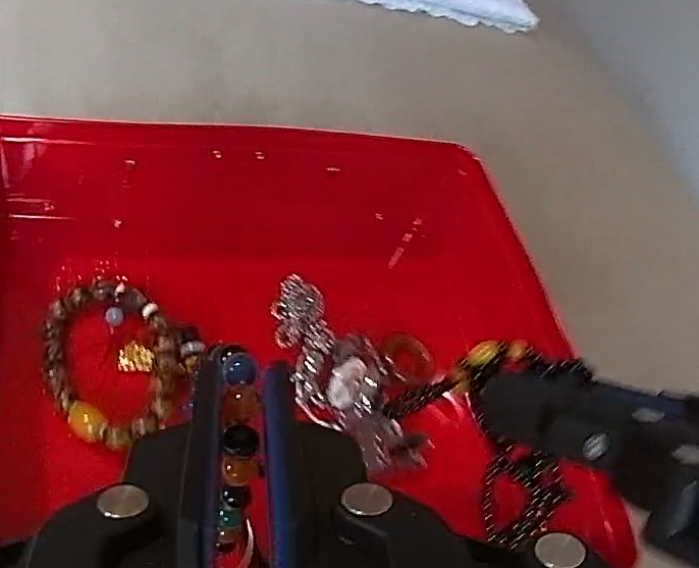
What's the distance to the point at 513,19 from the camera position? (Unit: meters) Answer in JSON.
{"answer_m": 0.609}
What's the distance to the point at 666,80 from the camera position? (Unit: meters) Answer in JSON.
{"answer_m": 1.094}
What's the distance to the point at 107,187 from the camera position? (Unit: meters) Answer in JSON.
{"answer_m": 0.277}
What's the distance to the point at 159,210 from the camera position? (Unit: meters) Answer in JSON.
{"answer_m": 0.297}
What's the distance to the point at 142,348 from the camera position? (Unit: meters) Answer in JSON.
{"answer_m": 0.263}
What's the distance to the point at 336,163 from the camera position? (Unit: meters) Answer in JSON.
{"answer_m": 0.309}
